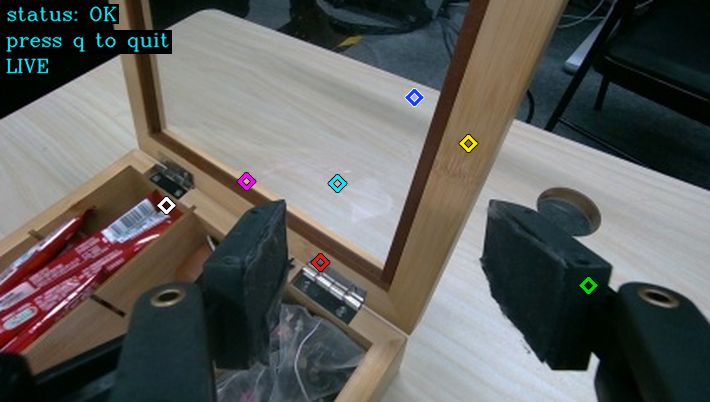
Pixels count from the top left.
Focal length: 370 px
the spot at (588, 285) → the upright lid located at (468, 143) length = 68 millimetres
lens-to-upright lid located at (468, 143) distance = 121 millimetres
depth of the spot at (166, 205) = 252 millimetres
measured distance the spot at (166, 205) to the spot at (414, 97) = 196 millimetres
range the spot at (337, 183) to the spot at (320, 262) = 46 millimetres
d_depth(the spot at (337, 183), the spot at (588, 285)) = 115 millimetres
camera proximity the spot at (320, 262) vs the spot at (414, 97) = The spot at (414, 97)
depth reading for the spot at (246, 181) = 214 millimetres
